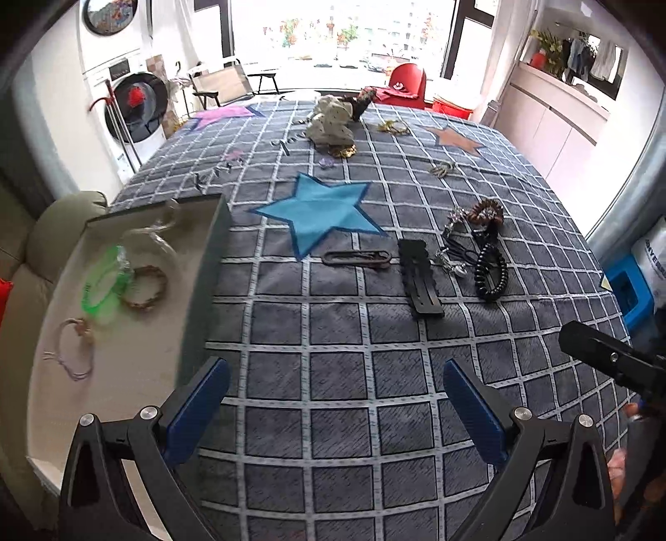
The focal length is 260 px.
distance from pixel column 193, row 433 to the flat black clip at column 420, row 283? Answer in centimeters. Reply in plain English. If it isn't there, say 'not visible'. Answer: roughly 18.9 centimetres
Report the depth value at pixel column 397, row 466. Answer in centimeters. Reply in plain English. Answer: Depth: 13.1 centimetres.
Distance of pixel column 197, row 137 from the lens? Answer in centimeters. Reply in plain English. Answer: Maybe 36.3 centimetres.
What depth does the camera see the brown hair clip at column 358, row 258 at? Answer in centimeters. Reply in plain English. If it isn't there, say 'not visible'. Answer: It's 21.9 centimetres away.
